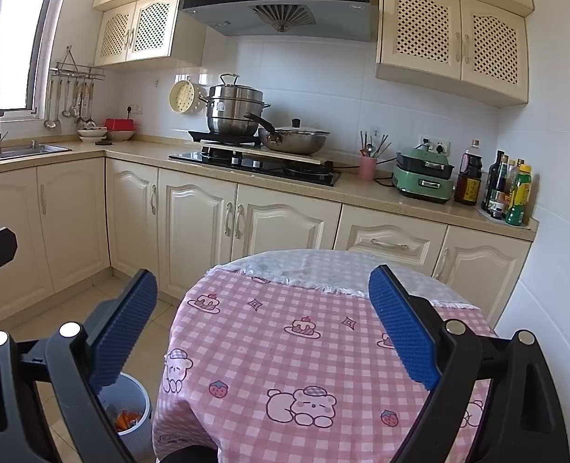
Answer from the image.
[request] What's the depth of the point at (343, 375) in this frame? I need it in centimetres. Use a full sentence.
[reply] In camera coordinates, the point at (343, 375) has a depth of 34.0 centimetres.
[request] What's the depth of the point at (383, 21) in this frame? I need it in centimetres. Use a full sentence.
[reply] In camera coordinates, the point at (383, 21) has a depth of 94.6 centimetres.
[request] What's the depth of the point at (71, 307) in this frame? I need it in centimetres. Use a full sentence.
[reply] In camera coordinates, the point at (71, 307) has a depth of 118.3 centimetres.
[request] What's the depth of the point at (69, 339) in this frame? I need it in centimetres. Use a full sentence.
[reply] In camera coordinates, the point at (69, 339) has a depth of 6.5 centimetres.
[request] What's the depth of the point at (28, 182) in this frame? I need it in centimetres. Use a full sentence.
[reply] In camera coordinates, the point at (28, 182) has a depth of 85.5 centimetres.
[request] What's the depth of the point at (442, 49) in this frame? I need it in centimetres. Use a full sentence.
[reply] In camera coordinates, the point at (442, 49) has a depth of 91.5 centimetres.
